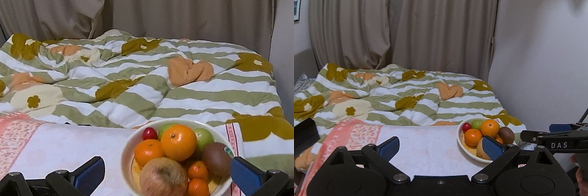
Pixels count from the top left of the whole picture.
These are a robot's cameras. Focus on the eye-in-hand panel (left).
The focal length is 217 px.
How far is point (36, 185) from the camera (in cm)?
8.1
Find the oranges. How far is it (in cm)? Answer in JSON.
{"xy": [179, 142], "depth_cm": 33.2}
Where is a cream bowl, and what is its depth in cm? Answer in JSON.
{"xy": [126, 161], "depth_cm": 37.2}
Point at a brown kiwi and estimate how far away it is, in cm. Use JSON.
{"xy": [217, 159], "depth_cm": 32.3}
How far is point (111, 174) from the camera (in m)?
0.38
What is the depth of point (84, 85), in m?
0.94
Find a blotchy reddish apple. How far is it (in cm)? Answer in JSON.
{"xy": [163, 180], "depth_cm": 28.8}
